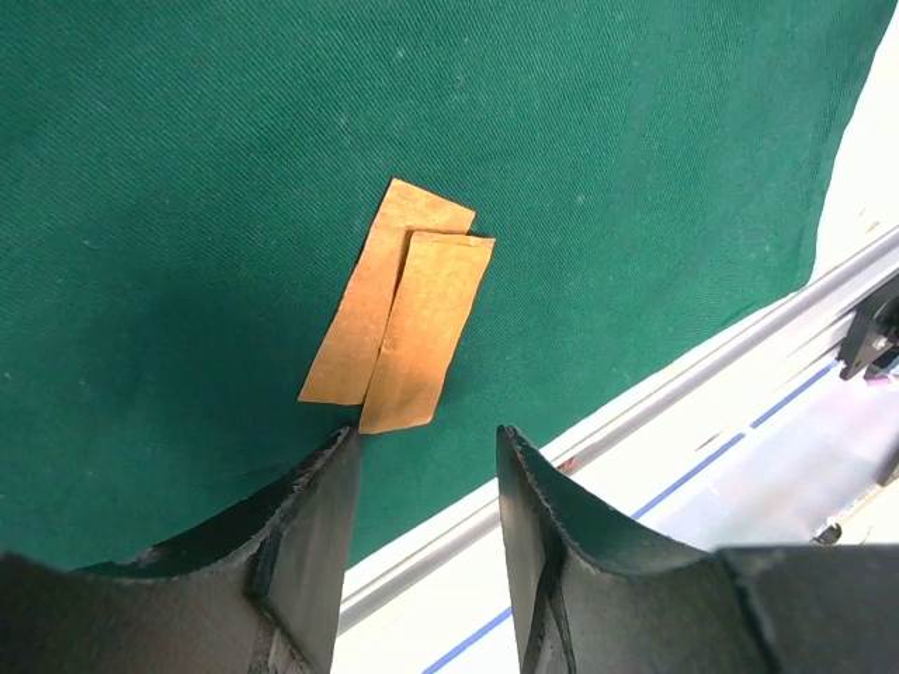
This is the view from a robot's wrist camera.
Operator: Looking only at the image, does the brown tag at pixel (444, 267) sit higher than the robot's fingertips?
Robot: yes
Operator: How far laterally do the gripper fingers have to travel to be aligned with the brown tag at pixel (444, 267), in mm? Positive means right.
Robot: 5
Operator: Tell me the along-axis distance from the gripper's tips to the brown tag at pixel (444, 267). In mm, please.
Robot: 22
